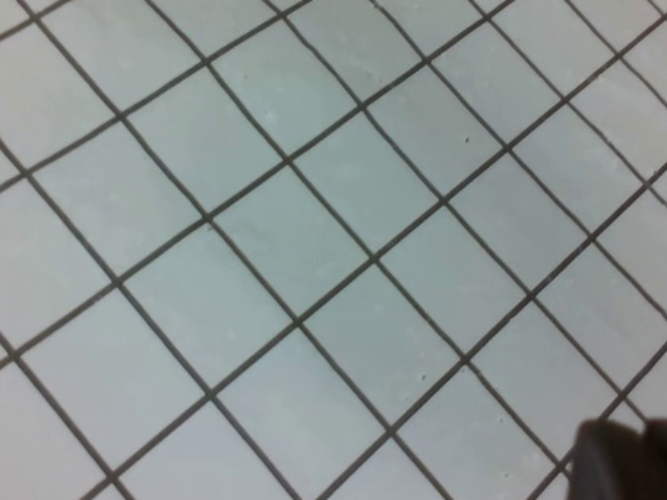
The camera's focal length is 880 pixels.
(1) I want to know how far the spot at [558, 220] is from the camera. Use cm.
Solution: 35.6 cm
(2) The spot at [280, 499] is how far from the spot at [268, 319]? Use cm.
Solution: 5.9 cm
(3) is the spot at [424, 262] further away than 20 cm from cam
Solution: yes
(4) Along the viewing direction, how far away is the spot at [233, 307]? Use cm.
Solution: 29.9 cm
